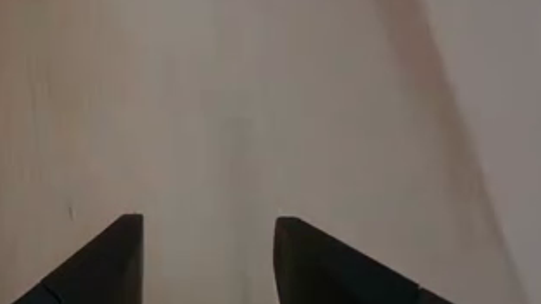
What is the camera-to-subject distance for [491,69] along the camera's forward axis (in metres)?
0.180

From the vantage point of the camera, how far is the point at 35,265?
0.139 m

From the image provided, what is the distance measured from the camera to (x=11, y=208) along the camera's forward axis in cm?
14.2

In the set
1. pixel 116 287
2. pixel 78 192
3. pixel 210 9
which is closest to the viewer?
pixel 116 287

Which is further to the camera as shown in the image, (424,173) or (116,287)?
(424,173)

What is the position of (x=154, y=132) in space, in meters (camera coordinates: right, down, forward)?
(-0.033, -0.006, 0.155)

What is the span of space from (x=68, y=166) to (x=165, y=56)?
4.3cm

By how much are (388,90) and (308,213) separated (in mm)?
45

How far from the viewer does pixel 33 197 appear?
0.144 m

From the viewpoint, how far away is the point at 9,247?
13.9cm

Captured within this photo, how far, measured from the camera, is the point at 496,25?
0.185 m

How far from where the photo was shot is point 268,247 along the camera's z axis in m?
0.152

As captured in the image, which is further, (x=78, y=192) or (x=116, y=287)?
(x=78, y=192)

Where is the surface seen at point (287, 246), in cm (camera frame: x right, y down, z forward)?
(0.3, 1.6, 9.8)

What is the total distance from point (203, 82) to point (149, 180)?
0.033 metres

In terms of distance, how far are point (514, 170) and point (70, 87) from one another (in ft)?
0.420

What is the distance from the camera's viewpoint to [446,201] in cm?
16.5

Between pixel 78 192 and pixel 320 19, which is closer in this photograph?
pixel 78 192

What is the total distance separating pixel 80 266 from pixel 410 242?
104mm

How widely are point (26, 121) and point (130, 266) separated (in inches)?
3.35

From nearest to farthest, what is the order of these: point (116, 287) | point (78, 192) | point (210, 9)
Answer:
point (116, 287)
point (78, 192)
point (210, 9)

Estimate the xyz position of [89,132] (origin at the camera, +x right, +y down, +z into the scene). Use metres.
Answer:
(-0.051, -0.006, 0.152)

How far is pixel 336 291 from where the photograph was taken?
0.080 m
